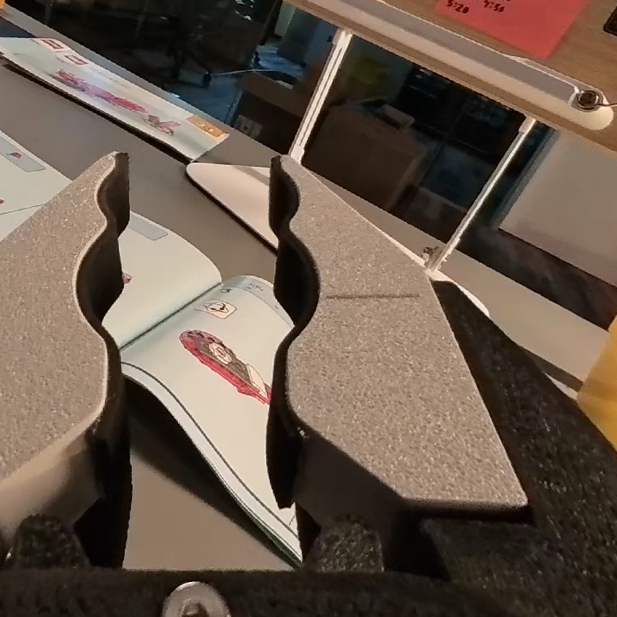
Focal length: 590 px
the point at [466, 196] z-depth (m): 4.11
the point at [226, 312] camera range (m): 0.27
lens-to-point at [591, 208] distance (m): 3.89
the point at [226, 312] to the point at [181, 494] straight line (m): 0.09
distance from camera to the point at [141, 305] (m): 0.26
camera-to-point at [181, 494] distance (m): 0.21
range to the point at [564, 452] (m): 0.08
